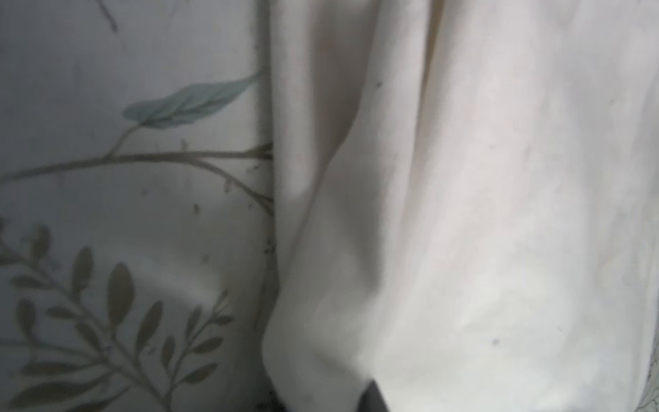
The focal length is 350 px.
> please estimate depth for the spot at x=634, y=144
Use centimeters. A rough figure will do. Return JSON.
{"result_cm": 15}
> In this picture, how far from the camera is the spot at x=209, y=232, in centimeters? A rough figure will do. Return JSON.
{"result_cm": 8}
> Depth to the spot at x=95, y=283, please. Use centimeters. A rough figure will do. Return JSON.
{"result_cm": 7}
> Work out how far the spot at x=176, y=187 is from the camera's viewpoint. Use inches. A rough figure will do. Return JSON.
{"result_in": 3}
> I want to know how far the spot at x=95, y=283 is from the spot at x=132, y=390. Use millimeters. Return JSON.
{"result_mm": 23}
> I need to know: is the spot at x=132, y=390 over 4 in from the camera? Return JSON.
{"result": false}
